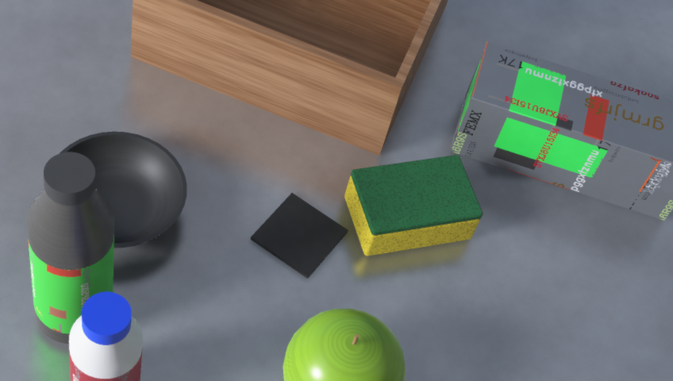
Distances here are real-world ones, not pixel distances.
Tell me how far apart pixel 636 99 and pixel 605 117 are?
0.036 m

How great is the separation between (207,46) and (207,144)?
7.7 cm

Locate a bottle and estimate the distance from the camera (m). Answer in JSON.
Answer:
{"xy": [105, 341], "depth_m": 0.719}

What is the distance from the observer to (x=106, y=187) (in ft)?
2.936

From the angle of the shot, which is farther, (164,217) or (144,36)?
(144,36)

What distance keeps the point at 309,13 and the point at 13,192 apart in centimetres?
30.7

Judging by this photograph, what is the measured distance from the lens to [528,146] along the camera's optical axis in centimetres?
94.4

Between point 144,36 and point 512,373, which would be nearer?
point 512,373

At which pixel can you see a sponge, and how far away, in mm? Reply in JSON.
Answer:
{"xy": [412, 205], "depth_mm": 893}

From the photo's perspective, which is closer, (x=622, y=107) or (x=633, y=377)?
(x=633, y=377)

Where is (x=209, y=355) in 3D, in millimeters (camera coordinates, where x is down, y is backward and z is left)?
(116, -833, 90)

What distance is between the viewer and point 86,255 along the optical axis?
732 millimetres

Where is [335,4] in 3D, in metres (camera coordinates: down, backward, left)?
(-0.164, -1.045, 0.001)

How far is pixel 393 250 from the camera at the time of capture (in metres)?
0.905

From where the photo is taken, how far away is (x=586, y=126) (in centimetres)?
92.1

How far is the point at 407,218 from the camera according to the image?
0.885 metres

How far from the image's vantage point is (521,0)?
1091 millimetres

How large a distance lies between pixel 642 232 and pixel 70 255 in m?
0.473

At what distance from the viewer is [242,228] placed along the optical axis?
89.9cm
